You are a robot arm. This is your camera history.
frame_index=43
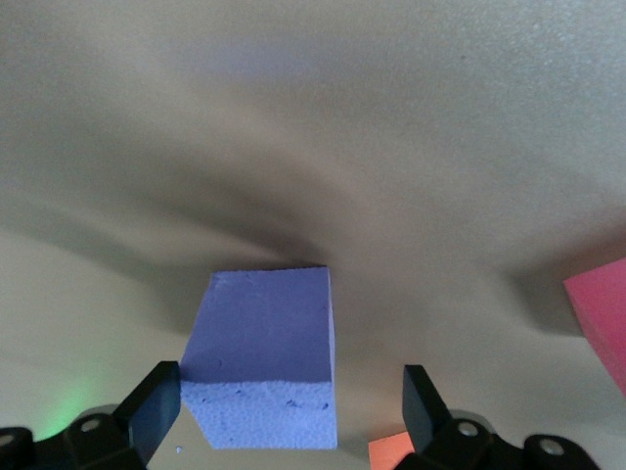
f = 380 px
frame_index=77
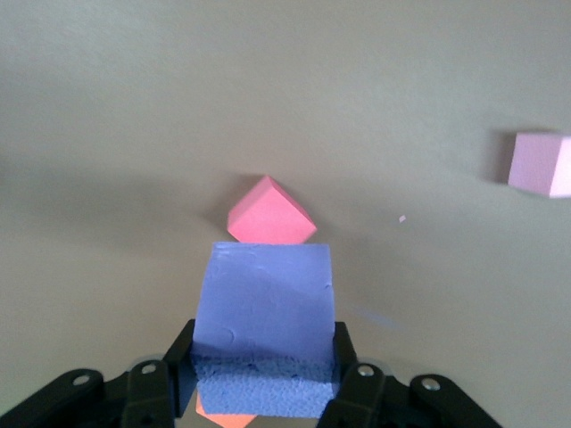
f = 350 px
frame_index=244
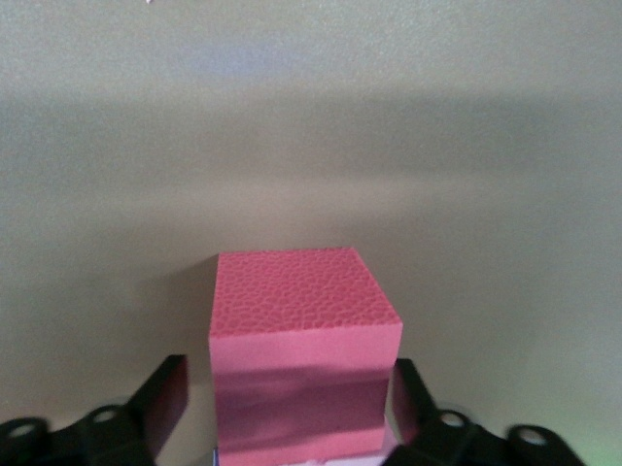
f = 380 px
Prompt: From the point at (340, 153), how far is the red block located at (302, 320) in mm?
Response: 70 millimetres

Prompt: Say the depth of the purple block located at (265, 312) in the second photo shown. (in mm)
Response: 143 millimetres

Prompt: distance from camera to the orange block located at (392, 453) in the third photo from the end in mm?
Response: 300 millimetres

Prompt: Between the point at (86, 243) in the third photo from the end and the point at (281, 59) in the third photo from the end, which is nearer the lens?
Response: the point at (281, 59) in the third photo from the end

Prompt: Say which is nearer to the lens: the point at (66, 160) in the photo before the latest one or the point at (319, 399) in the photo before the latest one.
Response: the point at (319, 399) in the photo before the latest one

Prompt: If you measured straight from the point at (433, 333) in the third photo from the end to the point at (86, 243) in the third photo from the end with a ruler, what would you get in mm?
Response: 190 millimetres

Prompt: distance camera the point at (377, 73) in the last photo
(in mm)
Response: 142 millimetres

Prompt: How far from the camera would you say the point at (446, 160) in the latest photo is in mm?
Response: 161 millimetres

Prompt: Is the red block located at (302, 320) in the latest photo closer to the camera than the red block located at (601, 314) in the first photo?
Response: yes

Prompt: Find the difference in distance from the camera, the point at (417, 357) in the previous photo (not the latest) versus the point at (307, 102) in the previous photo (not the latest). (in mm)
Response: 121 millimetres

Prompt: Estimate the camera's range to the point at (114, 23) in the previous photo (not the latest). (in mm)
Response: 307 millimetres

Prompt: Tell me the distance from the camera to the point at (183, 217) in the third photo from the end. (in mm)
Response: 169 millimetres

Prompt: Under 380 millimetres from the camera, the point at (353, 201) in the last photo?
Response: yes

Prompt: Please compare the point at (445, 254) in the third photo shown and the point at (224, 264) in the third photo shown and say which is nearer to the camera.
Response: the point at (224, 264) in the third photo shown

